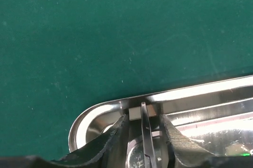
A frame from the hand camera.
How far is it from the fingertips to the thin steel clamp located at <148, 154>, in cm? 3.3 centimeters
